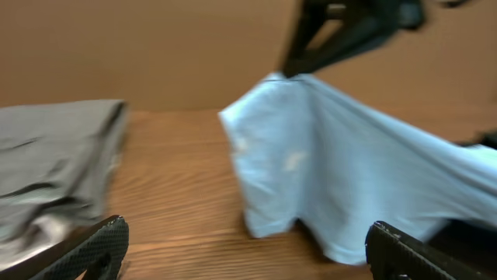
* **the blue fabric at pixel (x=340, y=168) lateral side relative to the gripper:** right
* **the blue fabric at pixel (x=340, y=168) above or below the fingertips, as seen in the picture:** above
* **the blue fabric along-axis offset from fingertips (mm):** 112
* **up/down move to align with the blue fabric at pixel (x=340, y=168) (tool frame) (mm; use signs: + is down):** 43
